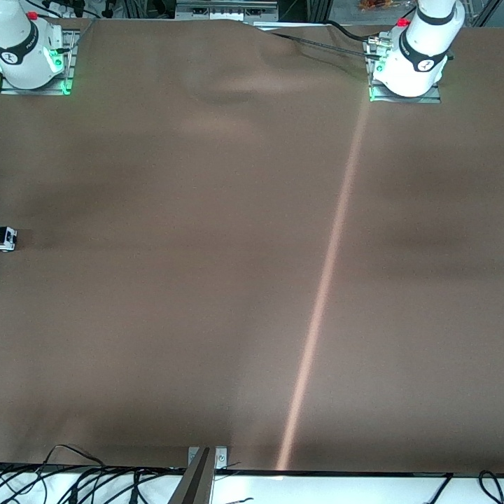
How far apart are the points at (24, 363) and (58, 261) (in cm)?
24.5
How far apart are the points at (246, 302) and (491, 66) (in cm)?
97.2
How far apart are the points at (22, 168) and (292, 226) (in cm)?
70.9
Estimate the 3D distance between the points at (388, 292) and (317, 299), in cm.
16.8
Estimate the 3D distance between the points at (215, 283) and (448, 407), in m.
0.58
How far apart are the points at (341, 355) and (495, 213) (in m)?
0.54
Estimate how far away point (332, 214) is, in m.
1.14
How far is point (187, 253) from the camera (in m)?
1.10
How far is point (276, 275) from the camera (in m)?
1.09
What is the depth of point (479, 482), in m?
0.95
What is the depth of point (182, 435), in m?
0.97
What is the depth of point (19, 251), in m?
1.11
